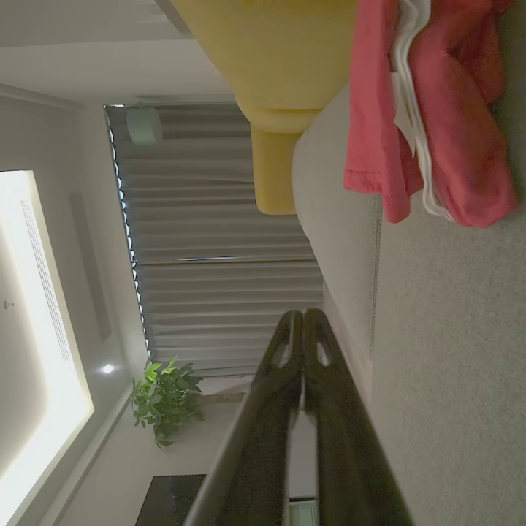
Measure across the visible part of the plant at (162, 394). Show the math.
Physical span ≈ 63.4 cm
Edge pixels: (145, 371), (184, 422)
Apparent span = √((184 − 145)² + (422 − 371)²) = 64 px
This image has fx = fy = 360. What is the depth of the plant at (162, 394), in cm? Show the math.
Distance = focal length × physical span ÷ apparent span = 360 × 63.4 ÷ 64 = 356.6 cm
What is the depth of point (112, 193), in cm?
350.7
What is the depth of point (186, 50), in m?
1.653
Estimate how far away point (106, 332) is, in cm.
375.8
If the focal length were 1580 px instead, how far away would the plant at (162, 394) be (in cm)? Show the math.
Distance = focal length × physical span ÷ apparent span = 1580 × 63.4 ÷ 64 = 1565.2 cm
